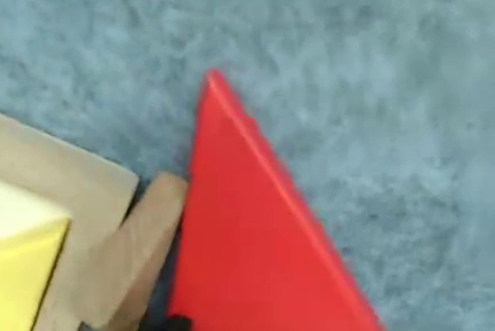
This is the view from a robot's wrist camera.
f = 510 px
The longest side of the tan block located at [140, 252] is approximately 3 centimeters.
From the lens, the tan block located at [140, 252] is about 10 centimeters away.
